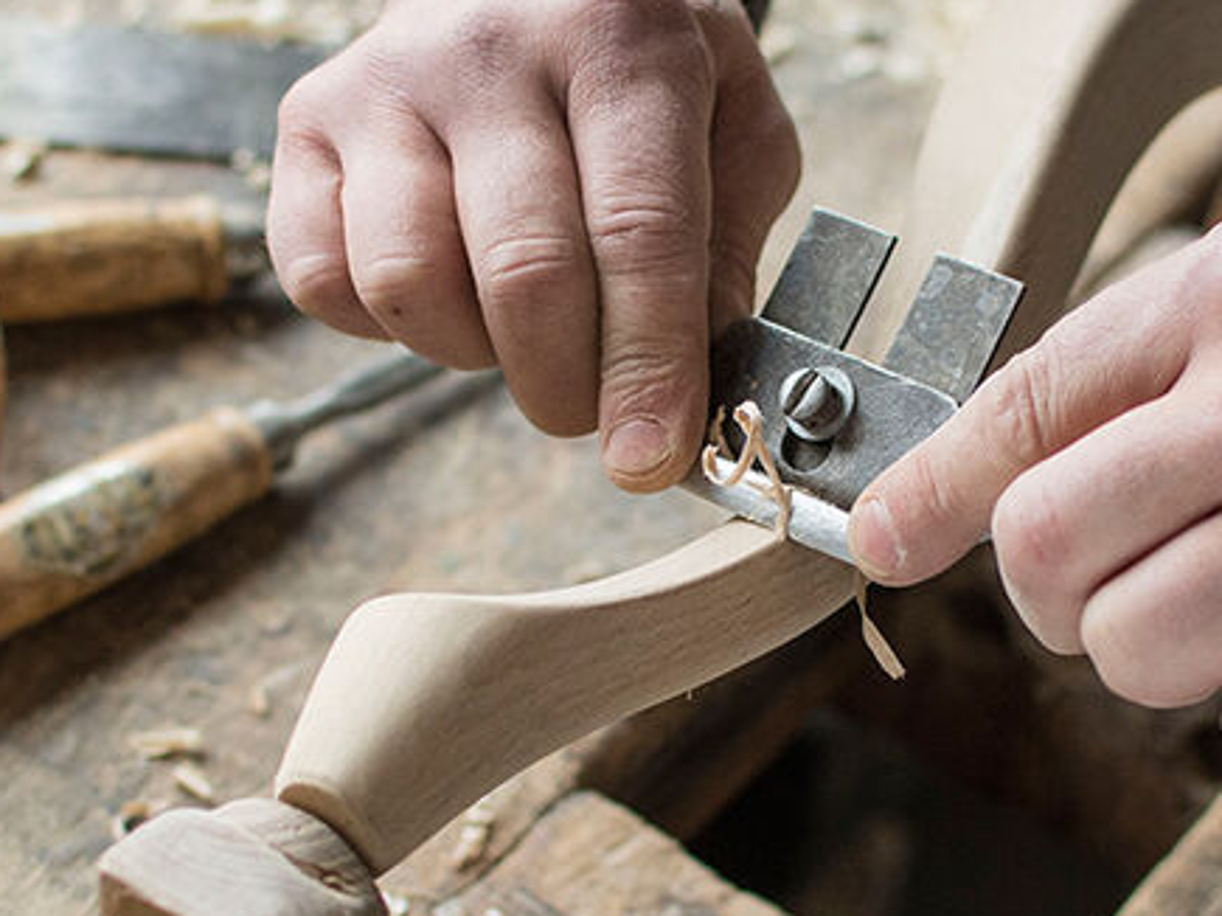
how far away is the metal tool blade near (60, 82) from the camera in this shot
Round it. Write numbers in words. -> Eighty centimetres
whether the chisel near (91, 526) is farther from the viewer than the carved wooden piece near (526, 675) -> Yes
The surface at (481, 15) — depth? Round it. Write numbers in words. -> Fifty-eight centimetres
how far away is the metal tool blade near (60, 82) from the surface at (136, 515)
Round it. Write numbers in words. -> Twenty centimetres
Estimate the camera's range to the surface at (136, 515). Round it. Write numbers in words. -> Sixty-six centimetres
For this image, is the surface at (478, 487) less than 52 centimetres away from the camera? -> No
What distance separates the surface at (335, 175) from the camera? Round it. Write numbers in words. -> Fifty-nine centimetres
